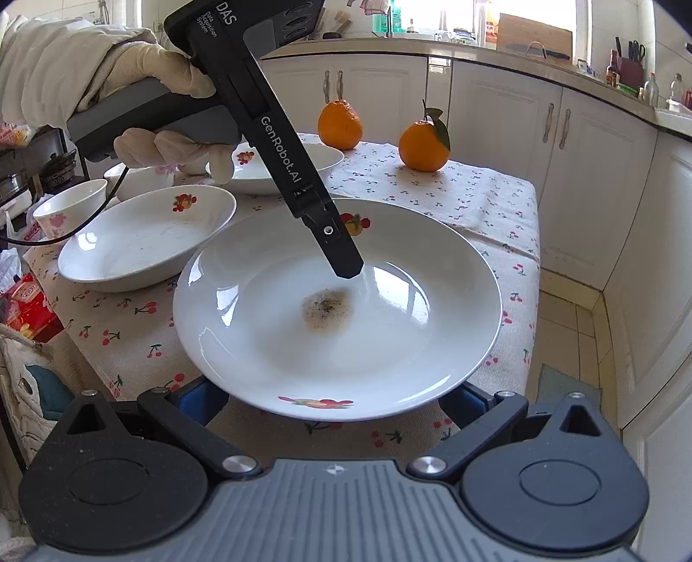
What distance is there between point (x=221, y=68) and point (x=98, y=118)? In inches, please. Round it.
Just about 4 inches.
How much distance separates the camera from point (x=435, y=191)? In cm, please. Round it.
The camera is 39 centimeters from point (x=435, y=191).
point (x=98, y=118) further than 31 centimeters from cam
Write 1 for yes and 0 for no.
0
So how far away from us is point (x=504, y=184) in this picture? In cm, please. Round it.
Around 44 centimeters.
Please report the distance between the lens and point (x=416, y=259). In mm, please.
195 millimeters, roughly.
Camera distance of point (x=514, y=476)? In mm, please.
49 millimeters or so.
